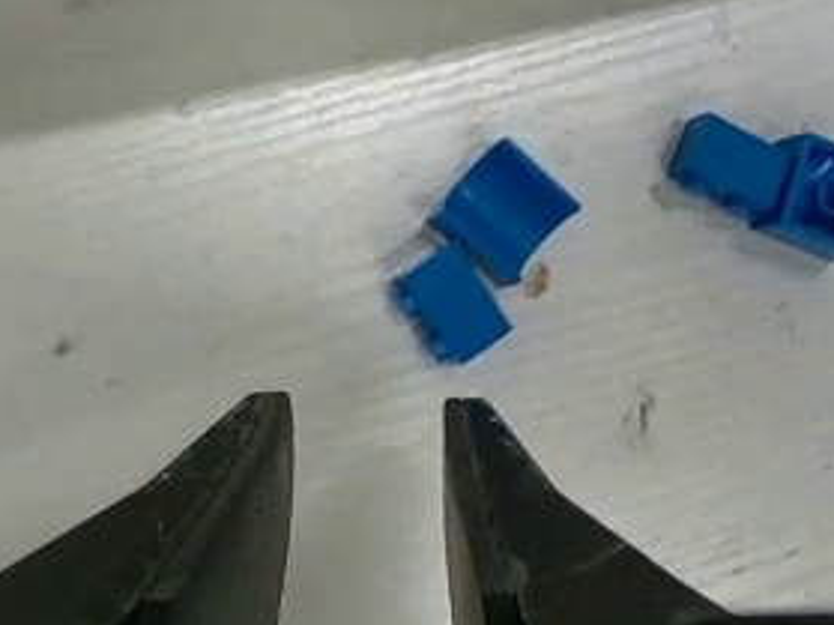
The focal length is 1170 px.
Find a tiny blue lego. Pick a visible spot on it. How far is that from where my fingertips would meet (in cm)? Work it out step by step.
Where the fingertips would meet: at (382, 422), depth ~ 14.9 cm
Tiny blue lego: at (458, 321), depth ~ 17.0 cm
Ahead = object depth - fingertip depth = 17.0 - 14.9 = 2.1 cm
Right of the fingertips ~ 1.0 cm
Down from the fingertips ~ -1.2 cm
Straight-line distance = sqrt(ahead**2 + right**2 + down**2) = sqrt(2.1**2 + 1.0**2 + (-1.2)**2) = 2.6 cm
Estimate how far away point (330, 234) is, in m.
0.173
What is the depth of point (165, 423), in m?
0.167
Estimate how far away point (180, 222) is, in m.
0.168
